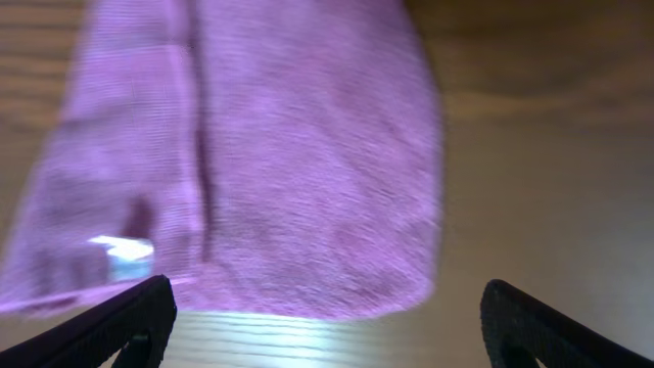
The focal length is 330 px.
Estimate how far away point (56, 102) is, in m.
0.203
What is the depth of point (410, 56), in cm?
18.1
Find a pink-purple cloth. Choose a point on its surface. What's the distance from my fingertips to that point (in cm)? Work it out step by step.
Where the fingertips would meet: at (323, 304), depth: about 9.5 cm
Pink-purple cloth: at (241, 149), depth: about 19.8 cm
Ahead = object depth - fingertip depth = 19.8 - 9.5 = 10.3 cm
Right of the fingertips: about -4.9 cm
Down from the fingertips: about -5.4 cm
Distance = sqrt(ahead^2 + right^2 + down^2) = sqrt(10.3^2 + (-4.9)^2 + (-5.4)^2) = 12.6 cm
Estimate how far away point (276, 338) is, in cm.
22.8
